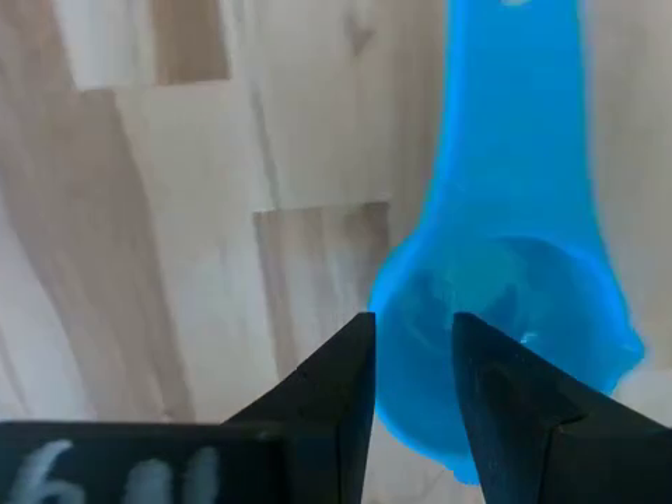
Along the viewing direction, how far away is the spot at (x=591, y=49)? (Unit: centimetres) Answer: 13.5 centimetres
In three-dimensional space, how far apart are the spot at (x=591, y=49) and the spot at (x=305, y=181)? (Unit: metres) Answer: 0.099 metres
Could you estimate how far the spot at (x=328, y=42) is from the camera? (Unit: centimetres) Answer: 13.6 centimetres
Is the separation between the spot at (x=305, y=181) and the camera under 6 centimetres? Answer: nope
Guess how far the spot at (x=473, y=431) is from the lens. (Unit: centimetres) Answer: 8.8 centimetres
